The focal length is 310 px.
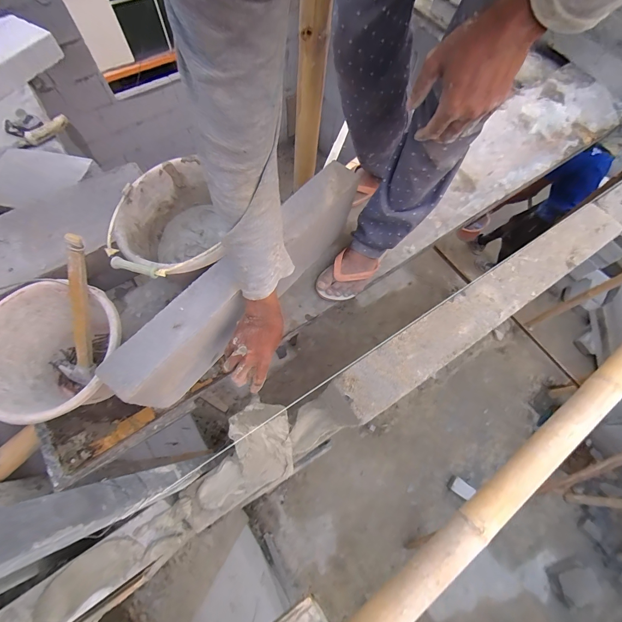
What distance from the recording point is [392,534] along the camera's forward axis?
2323mm

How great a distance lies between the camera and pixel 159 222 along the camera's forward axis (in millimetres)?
692

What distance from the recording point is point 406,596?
0.632 meters

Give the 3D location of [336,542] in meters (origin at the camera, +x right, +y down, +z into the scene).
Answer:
(0.194, 1.756, 2.342)

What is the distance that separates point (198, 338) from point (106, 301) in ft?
0.606

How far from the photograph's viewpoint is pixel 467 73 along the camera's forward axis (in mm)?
339

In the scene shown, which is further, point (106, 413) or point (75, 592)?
point (106, 413)

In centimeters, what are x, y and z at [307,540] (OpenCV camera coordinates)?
(-3.0, 176.4, 236.2)

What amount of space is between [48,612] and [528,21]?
38.69 inches

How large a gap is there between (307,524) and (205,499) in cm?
233.6

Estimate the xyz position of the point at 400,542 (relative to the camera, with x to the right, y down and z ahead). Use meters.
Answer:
(0.662, 1.724, 2.296)

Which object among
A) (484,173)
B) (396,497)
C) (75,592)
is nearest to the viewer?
(75,592)

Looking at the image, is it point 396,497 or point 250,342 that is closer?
point 250,342

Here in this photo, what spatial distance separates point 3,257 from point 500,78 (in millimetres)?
923

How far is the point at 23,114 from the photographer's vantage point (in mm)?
1009

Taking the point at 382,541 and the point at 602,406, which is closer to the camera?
the point at 602,406

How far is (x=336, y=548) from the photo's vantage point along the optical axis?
7.631 feet

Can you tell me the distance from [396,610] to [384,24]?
3.407ft

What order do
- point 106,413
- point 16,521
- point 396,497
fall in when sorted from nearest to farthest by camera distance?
point 16,521
point 106,413
point 396,497

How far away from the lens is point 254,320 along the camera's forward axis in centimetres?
51.9

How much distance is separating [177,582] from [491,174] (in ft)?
5.587

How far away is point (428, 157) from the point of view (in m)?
0.512

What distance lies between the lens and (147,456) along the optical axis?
1389mm
